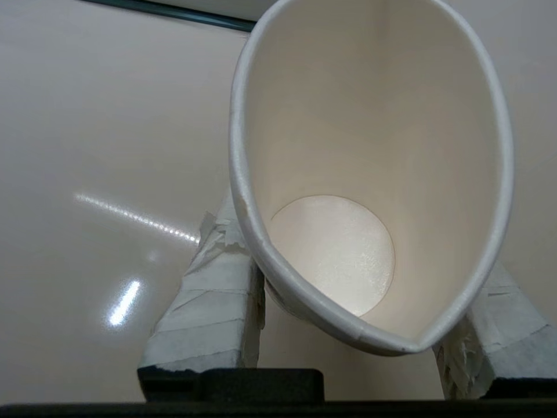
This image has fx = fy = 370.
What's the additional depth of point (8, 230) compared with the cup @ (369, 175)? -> about 3.0 inches
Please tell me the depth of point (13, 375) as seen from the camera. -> about 7.7 inches
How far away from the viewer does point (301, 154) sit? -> about 5.9 inches
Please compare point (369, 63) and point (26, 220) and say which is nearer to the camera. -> point (369, 63)
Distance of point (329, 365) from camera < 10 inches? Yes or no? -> yes
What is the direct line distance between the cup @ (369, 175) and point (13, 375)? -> about 7.9 inches
